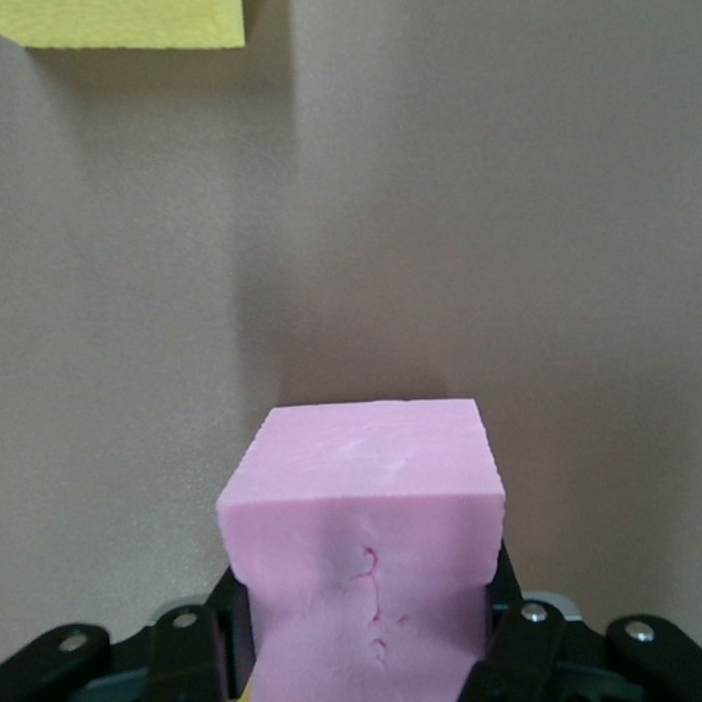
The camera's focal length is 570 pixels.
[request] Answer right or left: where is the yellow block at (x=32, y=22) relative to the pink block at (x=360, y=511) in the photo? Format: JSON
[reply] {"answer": "left"}
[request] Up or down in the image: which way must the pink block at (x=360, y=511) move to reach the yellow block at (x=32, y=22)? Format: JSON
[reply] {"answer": "up"}
